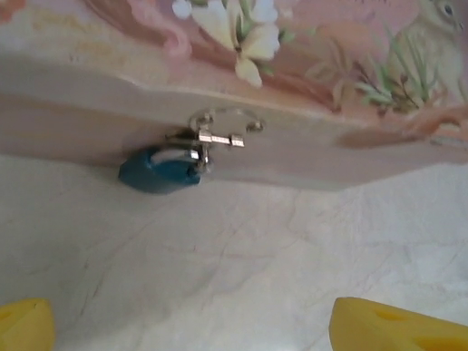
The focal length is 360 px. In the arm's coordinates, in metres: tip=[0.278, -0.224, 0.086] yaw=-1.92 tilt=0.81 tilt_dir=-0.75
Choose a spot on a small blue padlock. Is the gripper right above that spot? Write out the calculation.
Small blue padlock: at (159, 170)
Spot straight below the gripper: (130, 304)
Gap right in the picture ≈ -0.002 m
Gap up in the picture ≈ 0.048 m
Picture right, in the arm's axes = (cos(yaw), sin(yaw)) = (cos(-1.92), sin(-1.92)) = (-0.342, -0.940)
Picture up, in the arm's axes = (-sin(yaw), cos(yaw)) = (0.940, -0.342)
Move = gap right × picture right + gap up × picture up = -0.002 × (-0.342, -0.940) + 0.048 × (0.940, -0.342) = (0.046, -0.015) m
New position = tip + move = (0.278, -0.224) + (0.046, -0.015) = (0.324, -0.239) m
Distance to move = √(0.046² + (-0.015)²) = 0.048 m
Lined up (within 0.02 m)? 0.048 ≥ 0.02, so no
